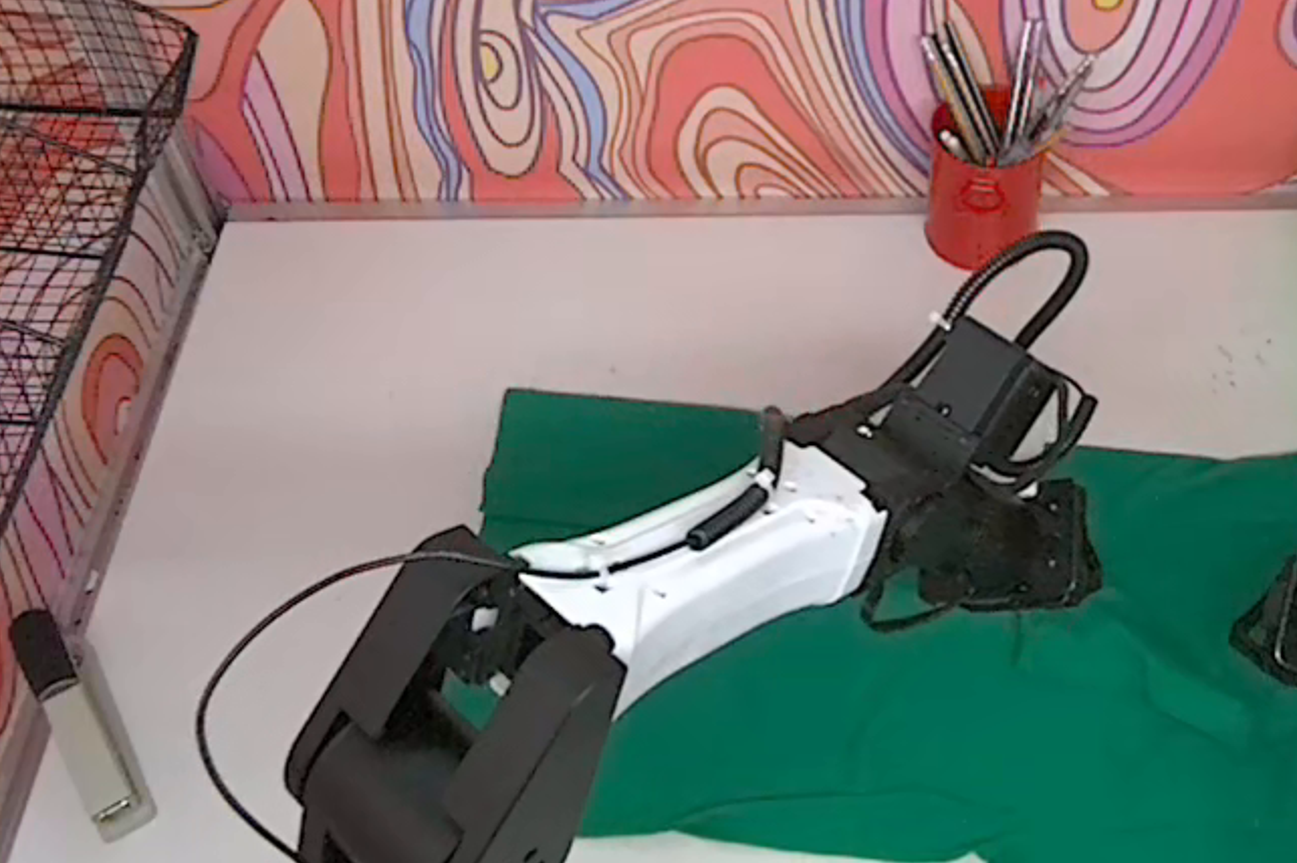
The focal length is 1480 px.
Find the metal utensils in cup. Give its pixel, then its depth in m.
(991, 124), 1.176 m
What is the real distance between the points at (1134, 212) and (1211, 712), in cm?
48.6
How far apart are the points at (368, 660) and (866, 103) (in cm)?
77.2
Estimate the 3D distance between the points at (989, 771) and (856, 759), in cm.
8.4
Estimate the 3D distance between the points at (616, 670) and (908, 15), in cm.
75.1
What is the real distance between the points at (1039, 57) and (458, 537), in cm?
74.6
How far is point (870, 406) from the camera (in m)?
0.770
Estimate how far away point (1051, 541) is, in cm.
82.0
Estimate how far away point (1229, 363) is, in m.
1.142
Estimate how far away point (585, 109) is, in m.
1.211
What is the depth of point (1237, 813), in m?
0.894
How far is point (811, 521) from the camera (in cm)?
63.2
